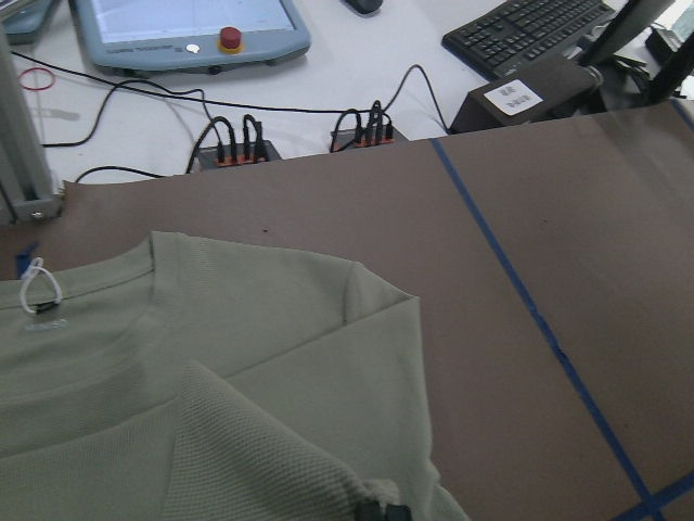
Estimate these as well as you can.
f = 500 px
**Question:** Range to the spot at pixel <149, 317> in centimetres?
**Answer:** 37.9

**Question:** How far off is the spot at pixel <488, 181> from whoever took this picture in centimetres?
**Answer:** 54.2

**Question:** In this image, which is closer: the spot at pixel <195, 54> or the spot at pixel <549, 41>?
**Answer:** spot at pixel <195, 54>

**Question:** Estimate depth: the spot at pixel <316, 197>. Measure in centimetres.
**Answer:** 47.9

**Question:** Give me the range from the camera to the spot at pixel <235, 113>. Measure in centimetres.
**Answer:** 66.5

